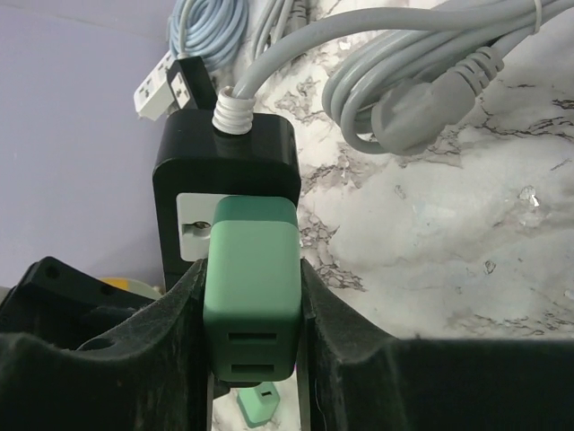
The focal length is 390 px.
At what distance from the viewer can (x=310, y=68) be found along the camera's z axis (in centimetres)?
36.7

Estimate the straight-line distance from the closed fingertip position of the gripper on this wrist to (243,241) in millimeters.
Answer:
36

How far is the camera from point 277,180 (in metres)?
0.13

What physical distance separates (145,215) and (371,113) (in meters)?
0.70

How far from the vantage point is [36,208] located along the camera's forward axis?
68.5 centimetres

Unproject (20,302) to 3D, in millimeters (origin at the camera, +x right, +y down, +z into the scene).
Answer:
(-150, 49, 210)

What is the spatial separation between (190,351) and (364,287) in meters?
0.23

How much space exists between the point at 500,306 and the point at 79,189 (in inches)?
28.47

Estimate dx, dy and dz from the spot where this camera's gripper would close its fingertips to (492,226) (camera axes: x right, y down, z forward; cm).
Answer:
(12.9, -1.3, 7.7)

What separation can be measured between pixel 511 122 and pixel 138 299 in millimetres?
239

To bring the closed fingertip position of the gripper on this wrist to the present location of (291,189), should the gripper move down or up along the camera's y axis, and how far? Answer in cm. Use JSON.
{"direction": "up", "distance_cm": 2.9}

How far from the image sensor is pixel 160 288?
0.82m

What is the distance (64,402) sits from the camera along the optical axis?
4.6 centimetres

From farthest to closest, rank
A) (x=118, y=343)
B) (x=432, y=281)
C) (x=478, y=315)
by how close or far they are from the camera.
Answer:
(x=432, y=281), (x=478, y=315), (x=118, y=343)

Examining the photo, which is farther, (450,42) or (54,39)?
(54,39)

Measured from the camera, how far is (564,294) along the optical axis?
0.645 feet

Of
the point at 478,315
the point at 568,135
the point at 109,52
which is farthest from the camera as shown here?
the point at 109,52

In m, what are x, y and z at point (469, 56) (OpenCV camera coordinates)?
(0.067, -0.058, 0.144)

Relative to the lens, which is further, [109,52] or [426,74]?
[109,52]

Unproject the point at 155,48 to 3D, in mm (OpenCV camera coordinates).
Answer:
(-264, -335, 767)

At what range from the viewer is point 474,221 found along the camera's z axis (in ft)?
0.77

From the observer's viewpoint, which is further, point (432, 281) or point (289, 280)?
point (432, 281)

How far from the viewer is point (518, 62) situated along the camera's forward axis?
0.703 feet

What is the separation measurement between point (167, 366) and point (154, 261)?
30.66 inches

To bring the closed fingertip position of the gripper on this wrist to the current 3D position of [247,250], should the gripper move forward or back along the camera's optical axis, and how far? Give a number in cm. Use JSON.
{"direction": "back", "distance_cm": 3.6}

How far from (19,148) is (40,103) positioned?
89 mm

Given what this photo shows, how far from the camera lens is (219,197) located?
0.13 meters
